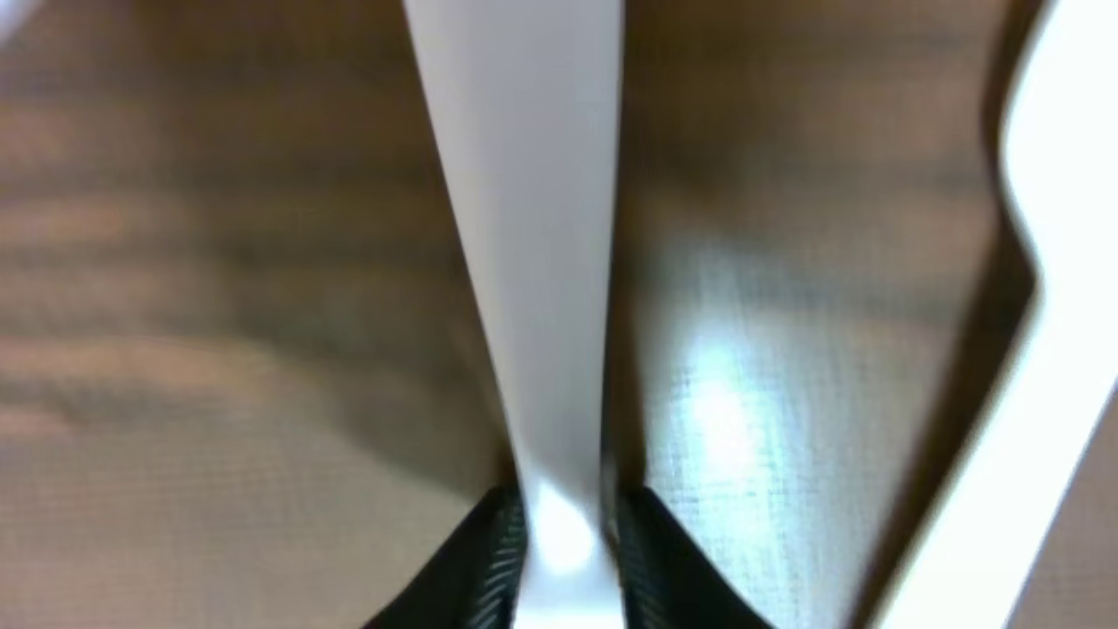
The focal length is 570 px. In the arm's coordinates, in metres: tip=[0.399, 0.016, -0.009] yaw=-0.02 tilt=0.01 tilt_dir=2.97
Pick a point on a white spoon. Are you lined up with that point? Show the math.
White spoon: pixel (961, 577)
Spot straight below the gripper: (558, 515)
Offset right in the image ≈ 0.074 m
Offset up in the image ≈ -0.015 m
Image right, in the arm's axes = (cos(yaw), sin(yaw)) = (cos(-0.02), sin(-0.02)) = (1.000, -0.020)
Image up, in the arm's axes = (-sin(yaw), cos(yaw)) = (0.020, 1.000)
Move = offset right × image right + offset up × image up = 0.074 × (1.000, -0.020) + (-0.015) × (0.020, 1.000) = (0.074, -0.016) m
New position = tip + move = (0.399, 0.016) + (0.074, -0.016) = (0.473, 0.000) m
Distance to move = √(0.074² + (-0.016)²) = 0.076 m
Lined up (within 0.02 m)? 0.076 ≥ 0.02, so no
